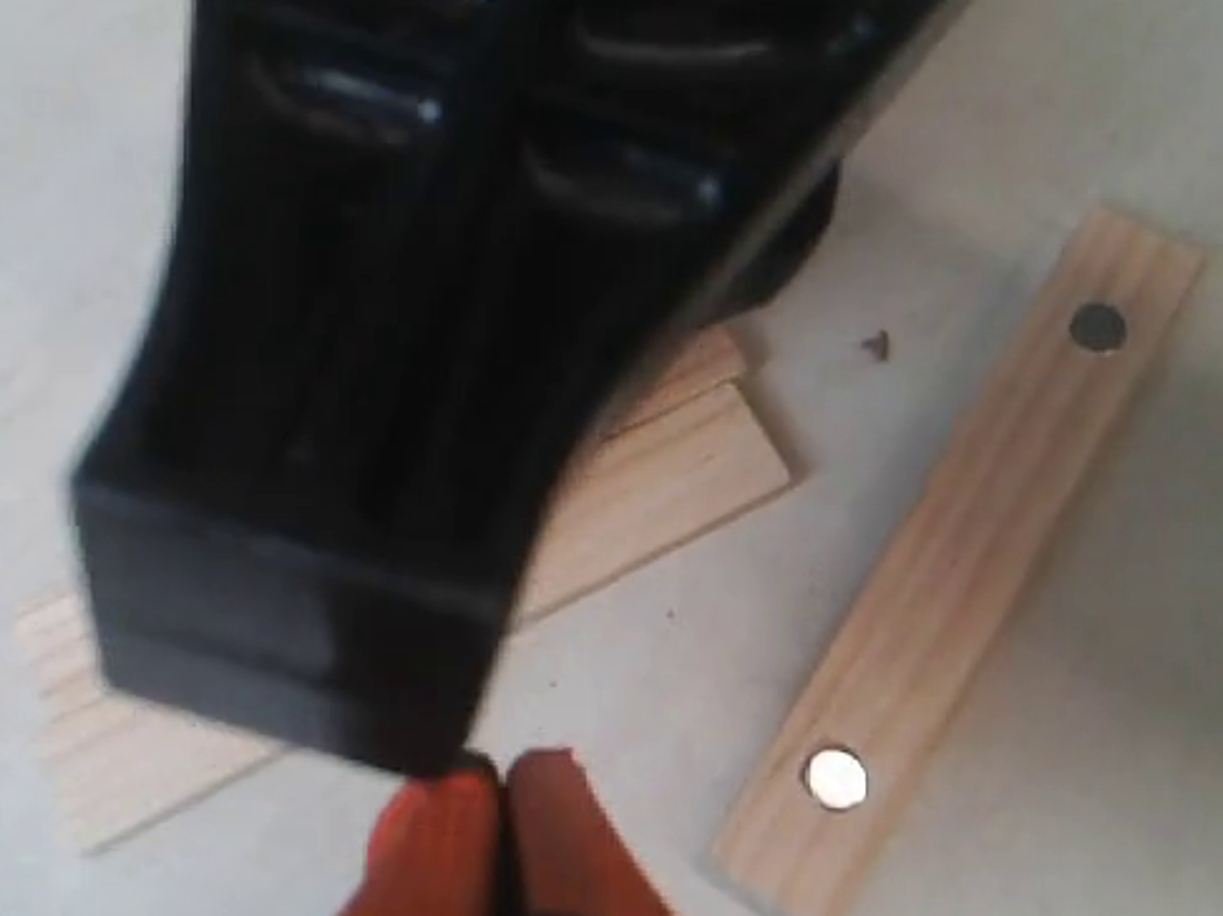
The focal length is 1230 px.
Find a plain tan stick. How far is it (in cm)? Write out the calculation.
Pixel: (937, 602)
Opposite edges: (765, 903), (1148, 232)
Size in pixels = √((1148 − 765)² + (903 − 232)²) = 773 px
Actual size ≈ 11.2 cm
Depth = focal length × actual size / size in pixels = 1230 × 11.2 / 773 = 17.8 cm
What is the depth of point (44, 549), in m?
0.187
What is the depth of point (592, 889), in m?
0.090
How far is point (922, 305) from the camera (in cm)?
18.4
